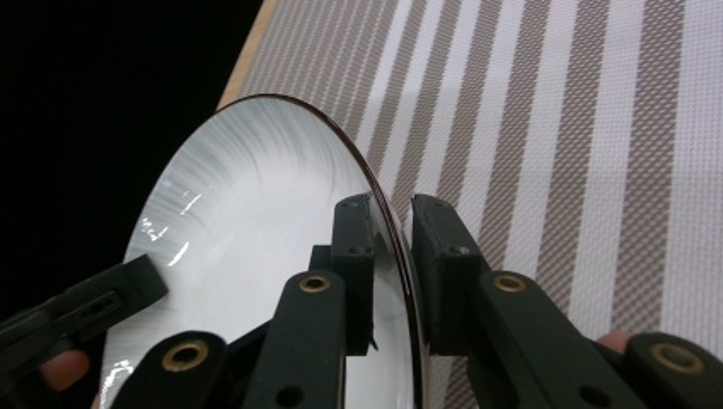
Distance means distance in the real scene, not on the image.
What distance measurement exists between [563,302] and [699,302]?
0.03 metres

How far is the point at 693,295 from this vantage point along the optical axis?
0.321 feet

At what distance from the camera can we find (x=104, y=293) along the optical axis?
0.539 ft

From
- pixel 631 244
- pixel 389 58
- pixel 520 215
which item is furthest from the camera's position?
pixel 389 58

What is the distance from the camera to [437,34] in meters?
0.19

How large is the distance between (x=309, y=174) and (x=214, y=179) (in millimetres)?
54

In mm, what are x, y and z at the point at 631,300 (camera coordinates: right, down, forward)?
(78, 27, 105)

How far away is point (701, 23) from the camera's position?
12.0 centimetres

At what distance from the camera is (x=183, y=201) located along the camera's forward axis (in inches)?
7.35

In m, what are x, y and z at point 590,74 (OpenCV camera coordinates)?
(0.085, -0.049, 0.135)

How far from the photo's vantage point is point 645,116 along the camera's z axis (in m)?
0.12

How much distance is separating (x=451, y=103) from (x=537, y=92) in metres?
0.04

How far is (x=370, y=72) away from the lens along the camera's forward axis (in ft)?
0.69

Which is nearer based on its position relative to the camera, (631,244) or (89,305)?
(631,244)

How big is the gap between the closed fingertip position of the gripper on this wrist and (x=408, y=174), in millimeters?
62

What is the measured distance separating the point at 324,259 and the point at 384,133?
11.6 cm

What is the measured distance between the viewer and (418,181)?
16.4 cm

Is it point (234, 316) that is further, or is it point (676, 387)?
point (234, 316)

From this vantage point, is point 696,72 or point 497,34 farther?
point 497,34

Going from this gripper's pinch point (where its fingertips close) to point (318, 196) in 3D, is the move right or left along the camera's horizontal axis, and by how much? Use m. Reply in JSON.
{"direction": "left", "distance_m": 0.027}

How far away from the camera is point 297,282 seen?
0.228 feet

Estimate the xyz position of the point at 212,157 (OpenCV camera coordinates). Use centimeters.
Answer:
(-7.1, -2.3, 17.8)

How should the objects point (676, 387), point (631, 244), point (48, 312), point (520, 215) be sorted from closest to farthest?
point (676, 387) → point (631, 244) → point (520, 215) → point (48, 312)

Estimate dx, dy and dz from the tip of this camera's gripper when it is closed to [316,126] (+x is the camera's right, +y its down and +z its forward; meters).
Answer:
(-0.026, -0.038, 0.028)

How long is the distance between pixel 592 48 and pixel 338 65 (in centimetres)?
14.2

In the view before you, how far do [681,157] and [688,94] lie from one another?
0.072 ft

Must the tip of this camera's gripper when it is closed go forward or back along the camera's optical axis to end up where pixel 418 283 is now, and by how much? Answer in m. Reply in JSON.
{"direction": "back", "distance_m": 0.028}
